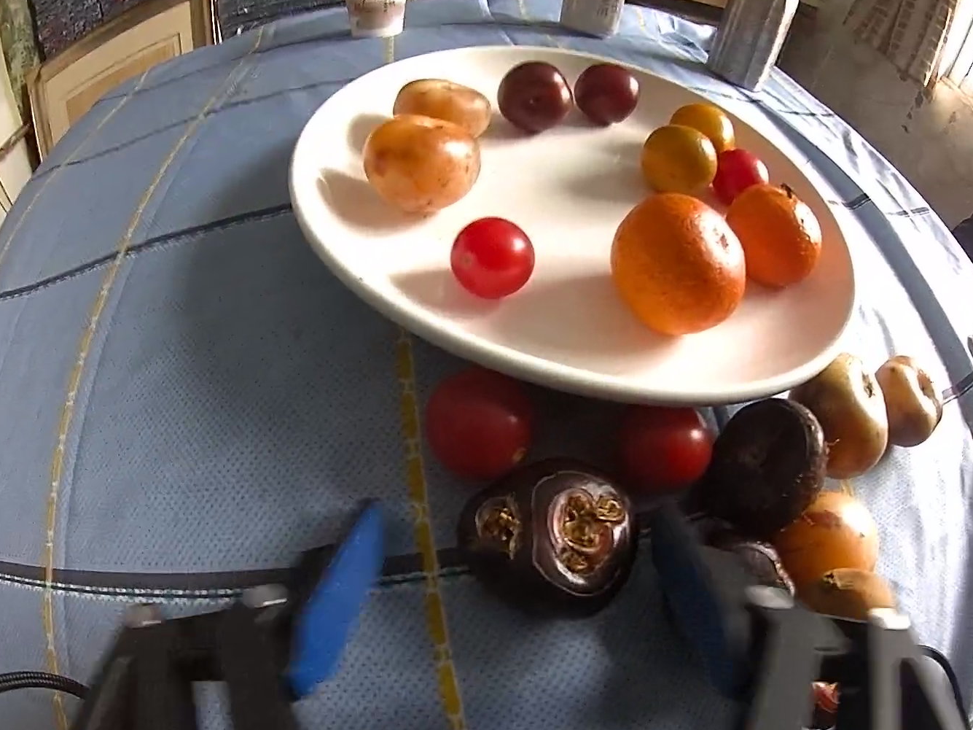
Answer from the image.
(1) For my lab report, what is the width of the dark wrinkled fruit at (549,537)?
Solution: Close to 4.3 centimetres.
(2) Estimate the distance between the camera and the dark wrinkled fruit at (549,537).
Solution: I'd estimate 9.9 centimetres.
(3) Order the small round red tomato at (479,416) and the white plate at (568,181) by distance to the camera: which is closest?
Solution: The small round red tomato, by the look of it.
